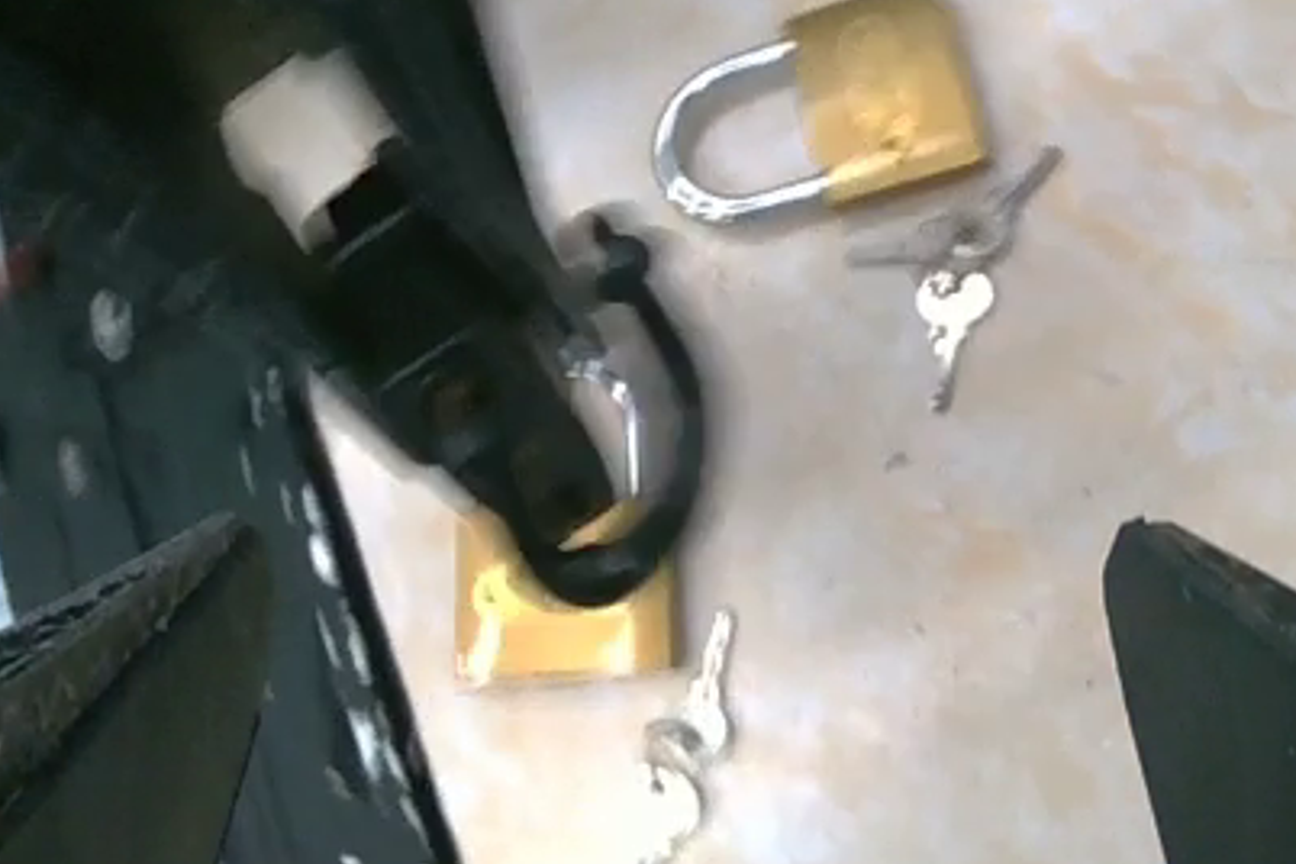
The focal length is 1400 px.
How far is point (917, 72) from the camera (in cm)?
42.7
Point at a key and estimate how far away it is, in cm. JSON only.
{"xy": [675, 810], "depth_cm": 39.3}
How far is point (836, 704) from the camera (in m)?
0.393
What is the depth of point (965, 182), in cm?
42.7
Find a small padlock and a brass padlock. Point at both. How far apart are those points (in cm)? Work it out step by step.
Small padlock: pixel (533, 636), depth: about 40.7 cm
Brass padlock: pixel (875, 46), depth: about 43.2 cm
Difference in the image plane: about 20.5 cm
Depth difference = 43.2 - 40.7 = 2.5 cm
Distance = sqrt(difference in the image plane^2 + depth difference^2) = sqrt(20.5^2 + 2.5^2) = 20.7 cm
